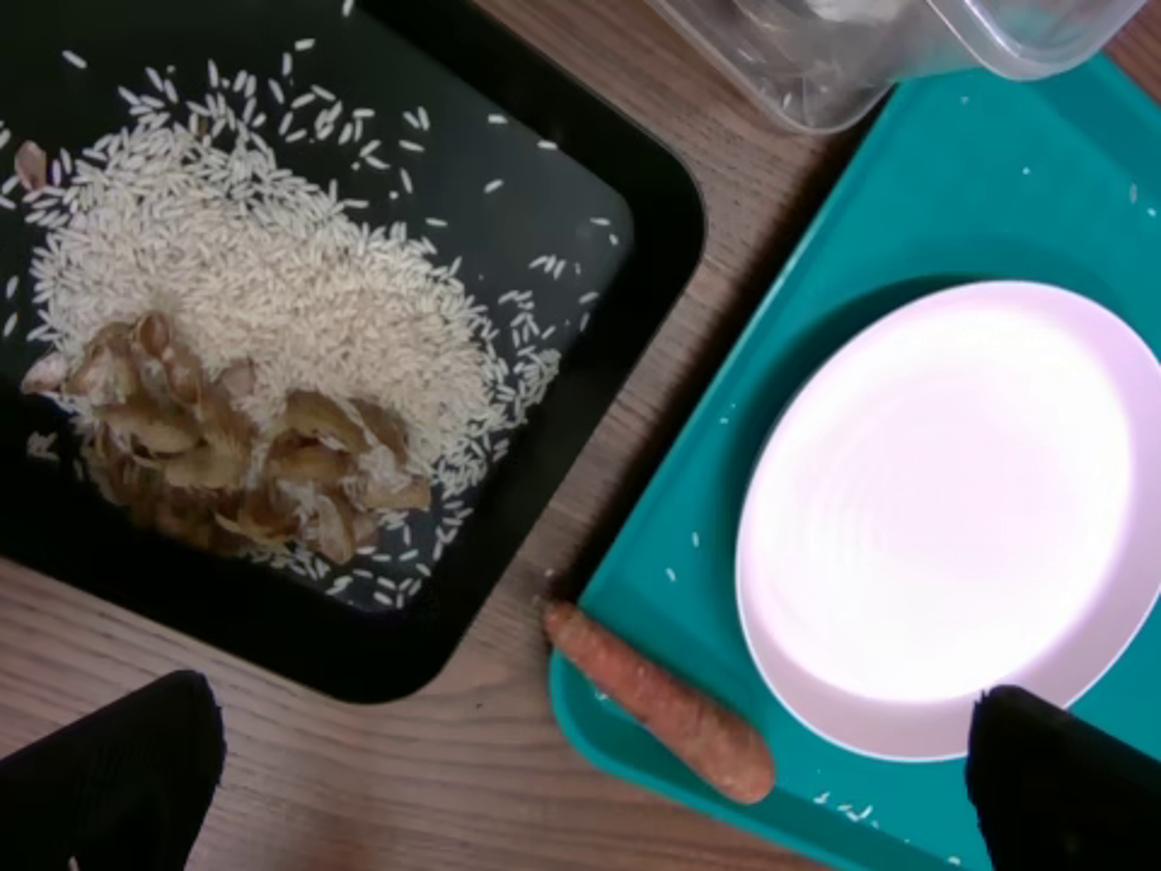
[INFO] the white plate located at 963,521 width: 0.187 m
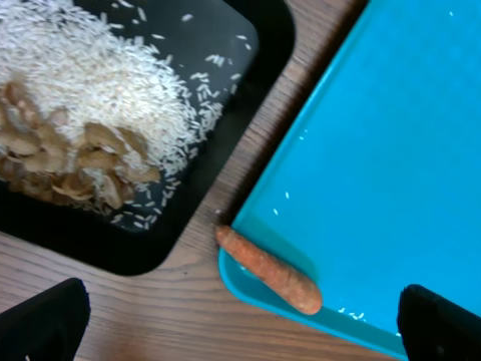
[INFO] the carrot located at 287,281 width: 0.018 m
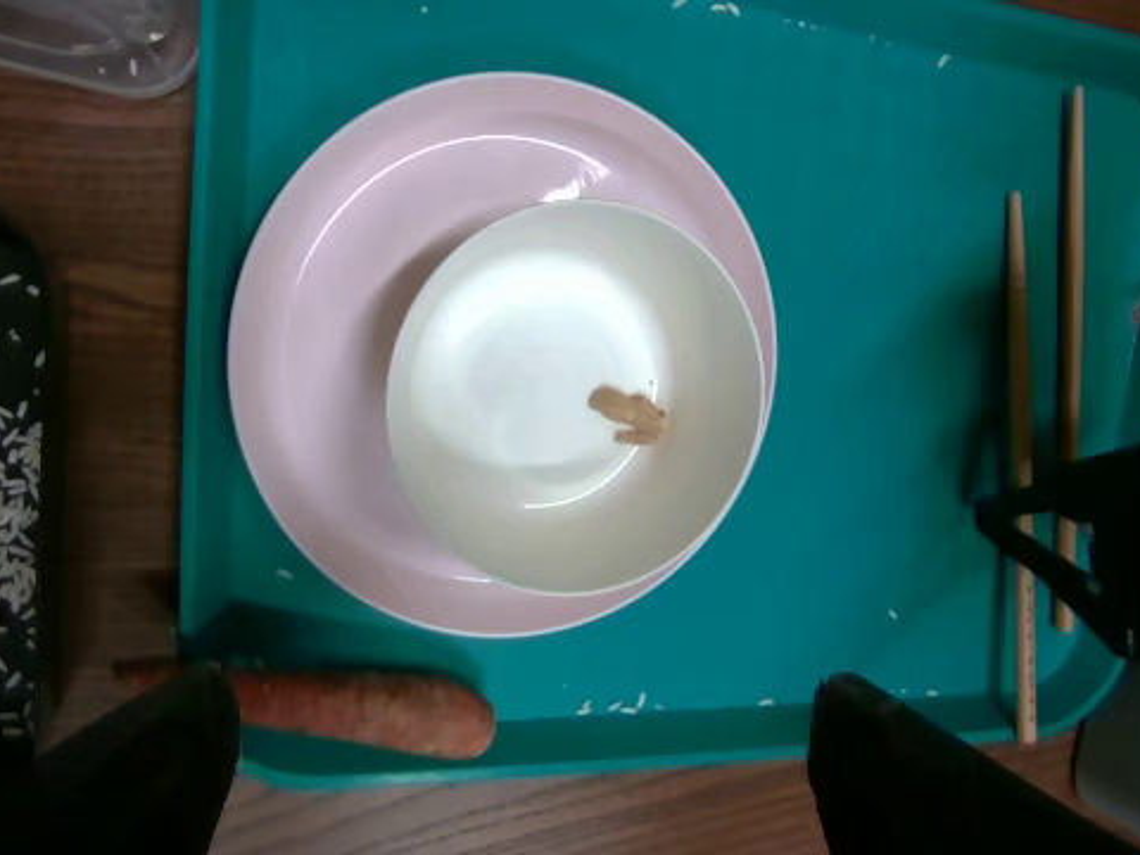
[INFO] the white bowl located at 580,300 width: 0.123 m
